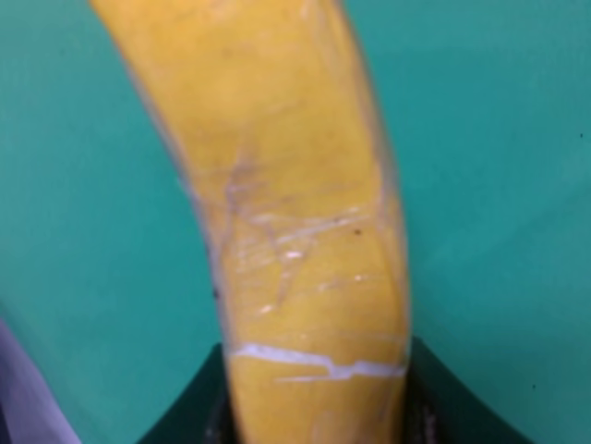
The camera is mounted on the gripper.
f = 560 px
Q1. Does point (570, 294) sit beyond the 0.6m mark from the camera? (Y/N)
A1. N

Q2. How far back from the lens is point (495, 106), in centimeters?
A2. ~24.1cm

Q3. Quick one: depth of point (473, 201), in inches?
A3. ~10.0in

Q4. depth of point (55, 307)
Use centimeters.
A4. ~29.3cm

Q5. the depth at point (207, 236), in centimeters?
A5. ~27.1cm

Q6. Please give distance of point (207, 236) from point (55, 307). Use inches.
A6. ~3.6in

